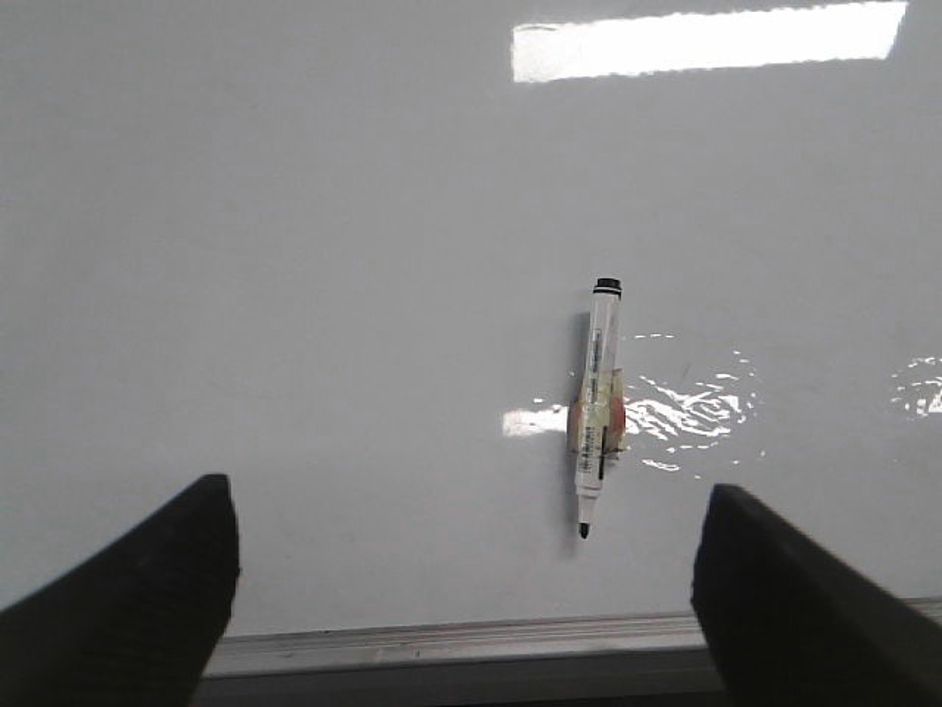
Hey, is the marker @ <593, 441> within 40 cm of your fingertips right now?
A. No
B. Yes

B

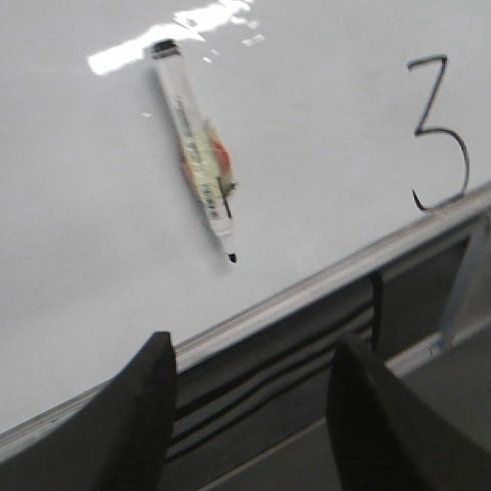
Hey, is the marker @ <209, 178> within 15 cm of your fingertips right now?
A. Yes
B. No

B

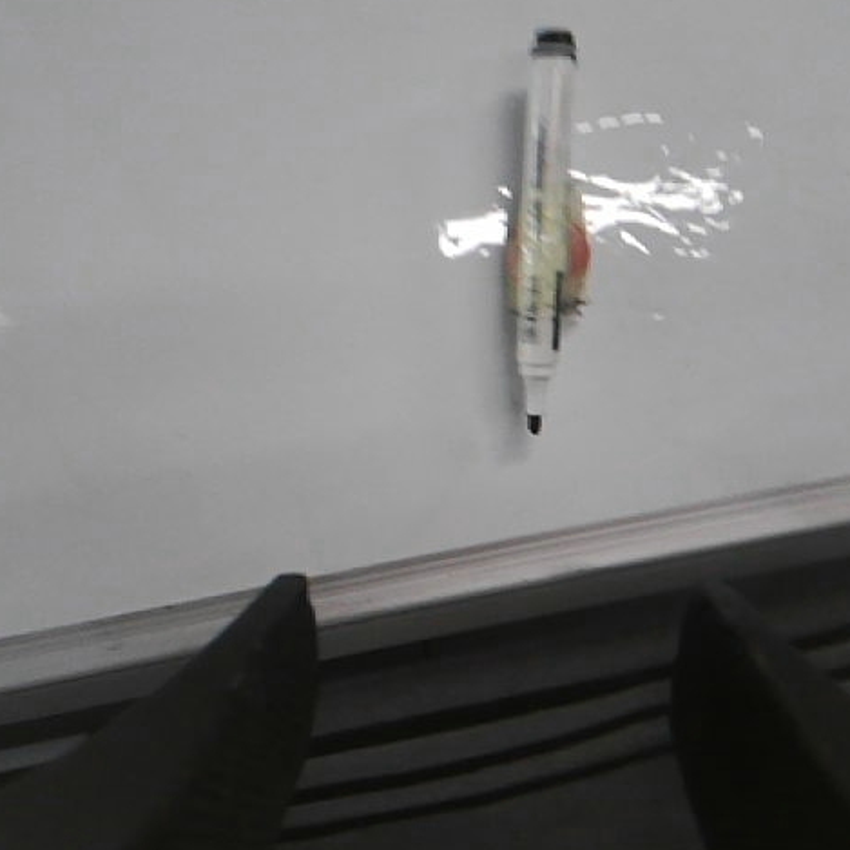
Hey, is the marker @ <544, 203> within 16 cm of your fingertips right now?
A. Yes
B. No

B

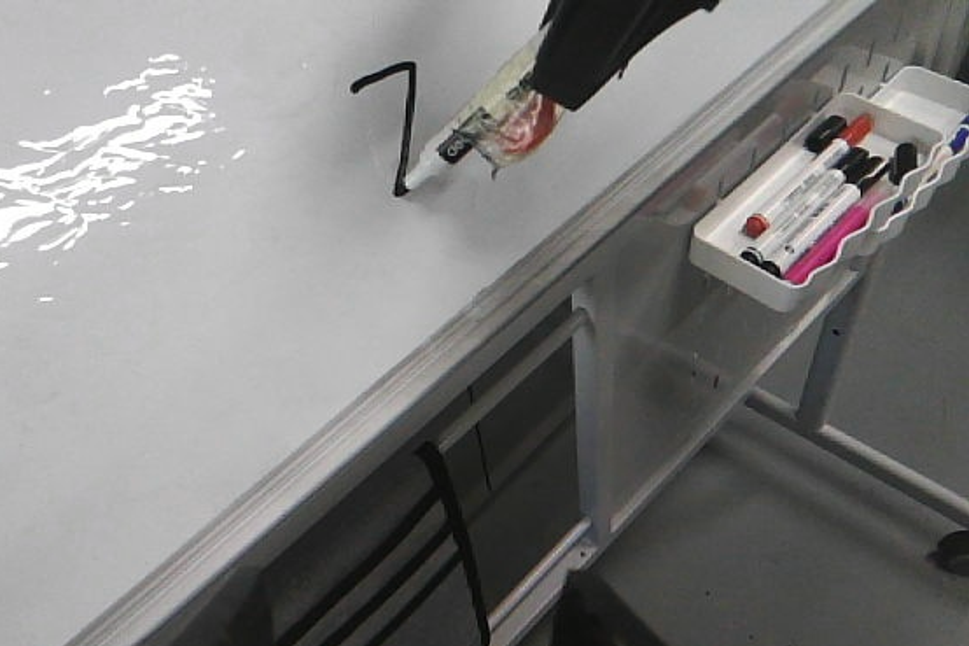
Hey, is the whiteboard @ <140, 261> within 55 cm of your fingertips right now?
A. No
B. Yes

B

